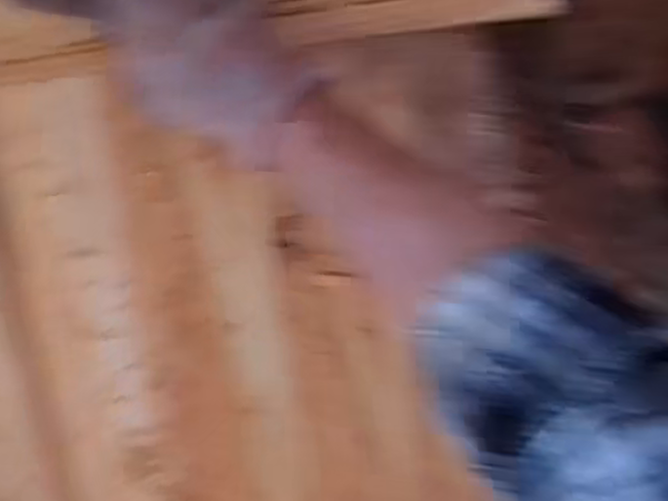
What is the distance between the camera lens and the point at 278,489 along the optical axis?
47.4 centimetres

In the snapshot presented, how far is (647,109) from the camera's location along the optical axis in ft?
2.587

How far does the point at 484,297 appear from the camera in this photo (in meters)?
0.290

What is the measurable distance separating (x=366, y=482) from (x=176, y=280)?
0.583ft

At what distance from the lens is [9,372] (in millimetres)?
411

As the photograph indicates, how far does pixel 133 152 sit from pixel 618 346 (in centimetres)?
26.2

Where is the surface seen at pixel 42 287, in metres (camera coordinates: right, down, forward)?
(-0.166, 0.022, 0.411)

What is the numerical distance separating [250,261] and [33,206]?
0.131 meters

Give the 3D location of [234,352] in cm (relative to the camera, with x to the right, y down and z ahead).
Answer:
(-6.1, 5.9, 45.5)

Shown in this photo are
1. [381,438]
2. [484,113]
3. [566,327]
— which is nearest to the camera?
[566,327]

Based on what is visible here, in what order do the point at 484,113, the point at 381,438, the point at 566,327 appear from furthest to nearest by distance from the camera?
the point at 484,113 > the point at 381,438 > the point at 566,327

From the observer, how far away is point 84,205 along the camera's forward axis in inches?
16.23

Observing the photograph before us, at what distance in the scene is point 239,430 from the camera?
1.512 ft

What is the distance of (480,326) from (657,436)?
60mm

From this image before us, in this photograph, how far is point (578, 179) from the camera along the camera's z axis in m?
0.935

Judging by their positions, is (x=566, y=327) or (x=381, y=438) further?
(x=381, y=438)

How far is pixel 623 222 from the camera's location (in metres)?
0.922

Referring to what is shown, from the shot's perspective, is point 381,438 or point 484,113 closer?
point 381,438

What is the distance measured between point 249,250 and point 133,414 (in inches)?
4.58

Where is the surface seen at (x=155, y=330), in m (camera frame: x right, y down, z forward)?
(-0.105, 0.047, 0.435)

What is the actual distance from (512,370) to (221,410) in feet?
0.727

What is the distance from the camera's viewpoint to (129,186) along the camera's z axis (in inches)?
16.51
